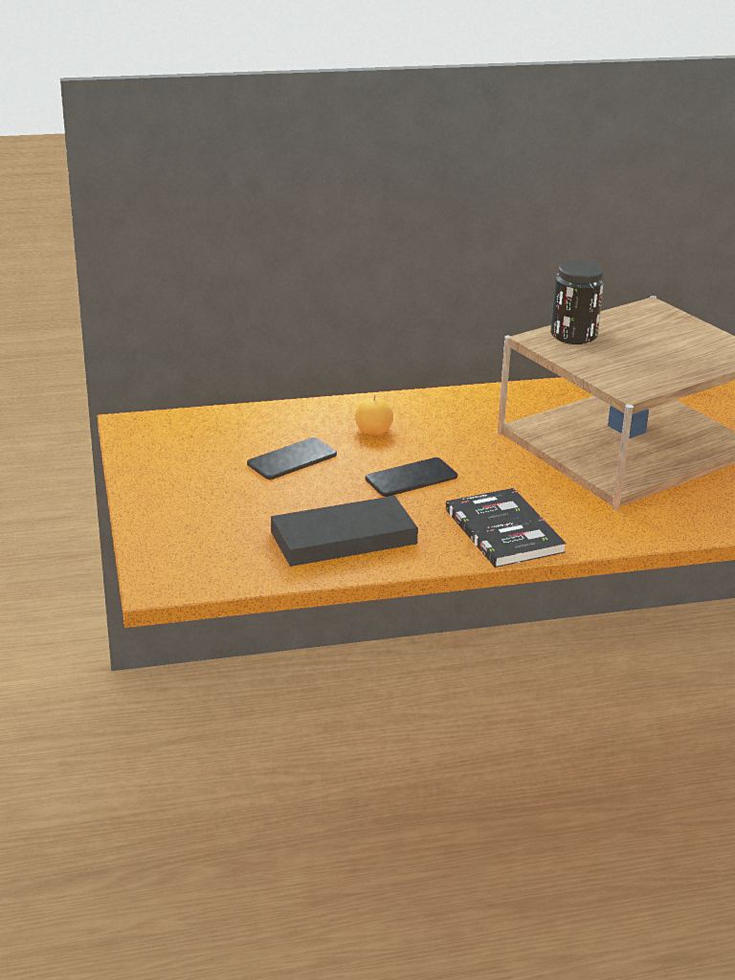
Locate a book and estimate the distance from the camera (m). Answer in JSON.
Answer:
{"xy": [505, 527], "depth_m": 2.193}

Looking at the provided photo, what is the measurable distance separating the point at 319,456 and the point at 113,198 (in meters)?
0.629

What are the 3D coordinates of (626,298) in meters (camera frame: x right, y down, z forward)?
(0.530, -0.393, 2.905)

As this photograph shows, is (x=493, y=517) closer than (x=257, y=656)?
Yes

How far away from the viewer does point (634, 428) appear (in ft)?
8.030

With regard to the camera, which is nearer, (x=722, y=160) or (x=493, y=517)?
(x=493, y=517)

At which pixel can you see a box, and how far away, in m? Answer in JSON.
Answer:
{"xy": [343, 530], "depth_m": 2.150}

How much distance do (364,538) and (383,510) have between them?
0.270 feet

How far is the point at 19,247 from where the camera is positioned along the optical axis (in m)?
5.224

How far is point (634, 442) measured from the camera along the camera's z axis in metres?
2.441

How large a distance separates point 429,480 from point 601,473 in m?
0.287

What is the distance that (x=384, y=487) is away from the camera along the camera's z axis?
2.306 metres

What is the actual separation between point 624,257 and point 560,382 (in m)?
0.358

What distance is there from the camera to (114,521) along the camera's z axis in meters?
2.215

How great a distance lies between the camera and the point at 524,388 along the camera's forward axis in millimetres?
2648

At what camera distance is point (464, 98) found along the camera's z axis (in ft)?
8.576

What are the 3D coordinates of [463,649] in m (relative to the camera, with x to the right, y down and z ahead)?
(0.216, 0.358, 3.190)

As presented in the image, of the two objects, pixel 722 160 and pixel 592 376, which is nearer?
pixel 592 376

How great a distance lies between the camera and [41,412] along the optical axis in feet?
13.498
